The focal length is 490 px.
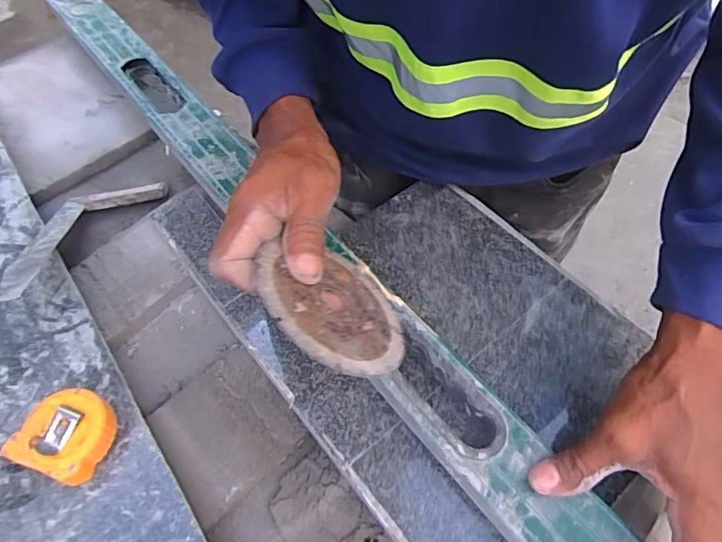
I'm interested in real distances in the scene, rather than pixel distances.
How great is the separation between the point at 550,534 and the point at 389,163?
332mm

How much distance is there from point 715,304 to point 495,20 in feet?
0.679

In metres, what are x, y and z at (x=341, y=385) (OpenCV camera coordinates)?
(-0.015, 0.089, 0.379)

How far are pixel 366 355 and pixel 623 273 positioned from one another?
1.290m

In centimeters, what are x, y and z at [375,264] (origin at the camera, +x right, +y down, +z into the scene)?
(1.3, -0.6, 44.0)

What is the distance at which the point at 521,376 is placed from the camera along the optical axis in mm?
380

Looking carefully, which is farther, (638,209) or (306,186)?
(638,209)

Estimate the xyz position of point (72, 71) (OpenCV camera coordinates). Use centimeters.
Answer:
(-37.4, -25.9, 62.8)

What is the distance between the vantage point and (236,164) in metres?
0.476

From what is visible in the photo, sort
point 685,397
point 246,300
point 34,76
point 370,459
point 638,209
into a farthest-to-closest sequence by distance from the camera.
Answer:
point 638,209
point 34,76
point 246,300
point 370,459
point 685,397

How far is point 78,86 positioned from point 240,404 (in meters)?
0.488

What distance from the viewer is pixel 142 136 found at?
0.568 metres

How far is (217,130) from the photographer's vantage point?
505 millimetres

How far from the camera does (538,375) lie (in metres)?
0.380

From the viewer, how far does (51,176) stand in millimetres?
528

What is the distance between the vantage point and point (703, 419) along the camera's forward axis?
0.917ft

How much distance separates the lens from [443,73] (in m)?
0.291

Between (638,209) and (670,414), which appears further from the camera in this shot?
(638,209)

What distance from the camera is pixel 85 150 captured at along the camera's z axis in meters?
0.550

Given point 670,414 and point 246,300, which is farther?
point 246,300

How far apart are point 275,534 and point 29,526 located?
16.3cm

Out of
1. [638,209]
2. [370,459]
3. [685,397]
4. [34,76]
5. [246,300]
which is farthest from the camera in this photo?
[638,209]

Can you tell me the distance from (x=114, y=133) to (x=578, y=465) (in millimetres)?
572
